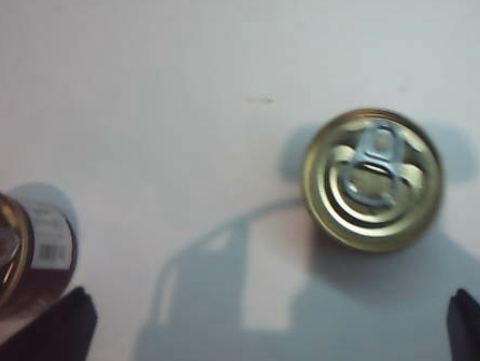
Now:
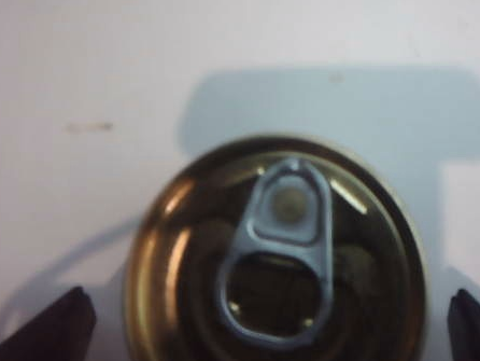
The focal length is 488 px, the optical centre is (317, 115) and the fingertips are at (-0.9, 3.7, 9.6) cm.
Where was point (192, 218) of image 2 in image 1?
[332, 143]
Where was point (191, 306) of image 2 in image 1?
[330, 182]
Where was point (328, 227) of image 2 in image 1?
[400, 155]
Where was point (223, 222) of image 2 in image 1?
[347, 147]
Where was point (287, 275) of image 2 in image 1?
[377, 174]
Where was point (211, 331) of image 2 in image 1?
[339, 194]
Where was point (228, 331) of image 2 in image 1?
[348, 195]
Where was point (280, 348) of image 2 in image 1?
[373, 204]
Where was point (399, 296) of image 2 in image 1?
[431, 189]
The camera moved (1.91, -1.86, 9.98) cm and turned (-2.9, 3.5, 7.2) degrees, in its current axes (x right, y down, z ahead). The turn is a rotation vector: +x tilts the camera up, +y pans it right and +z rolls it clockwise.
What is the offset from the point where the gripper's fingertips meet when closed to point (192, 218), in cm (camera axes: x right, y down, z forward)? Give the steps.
Match in image 1: (332, 143)
Lens distortion: small
Corrected for the turn = (332, 143) rotated by (2.9, -3.5, -7.2) degrees = (304, 118)
Shift in x = 304 − 192 = 112 px
Pixels from centre = 304 − 317 = -13 px
Depth = (focal length × move right − pixels from centre × move ahead) / shift = (488 × 1.91 − (-13) × 9.98) / 112 = (932.08 − (-129.74)) / 112 = 1061.82 / 112 = 9.5 cm
Right of the camera = (x − centre x) × depth / focal length = (192 − 317) × 9.5 / 488 = -2.4 cm
Down from the camera = (y − centre y) × depth / focal length = (218 − 115) × 9.5 / 488 = 2.0 cm
Offset = (right, down, depth) − fingertips = (-2.4, 2.0, 9.5) − (-0.9, 3.7, 9.6) = (-1.5, -1.7, -0.1) cm
If I closed now, would that point be between the fingertips? maybe
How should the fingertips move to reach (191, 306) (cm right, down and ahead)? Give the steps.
Match in image 1: (330, 182)
Lens distortion: small
Corrected for the turn = (330, 182) rotated by (2.9, -3.5, -7.2) degrees = (307, 157)
Shift in y = 157 − 306 = -149 px
Pixels from centre = 157 − 115 = 42 px
Depth = (focal length × move down − pixels from centre × move ahead) / shift = (488 × (-1.86) − 42 × 9.98) / (-149) = (-907.68 − 419.16) / (-149) = -1326.84 / (-149) = 8.9 cm
Right of the camera = (x − centre x) × depth / focal length = (191 − 317) × 8.9 / 488 = -2.3 cm
Down from the camera = (y − centre y) × depth / focal length = (306 − 115) × 8.9 / 488 = 3.5 cm
Offset = (right, down, depth) − fingertips = (-2.3, 3.5, 8.9) − (-0.9, 3.7, 9.6) = (-1.4, -0.2, -0.7) cm
If I closed now, would that point be between the fingertips? yes
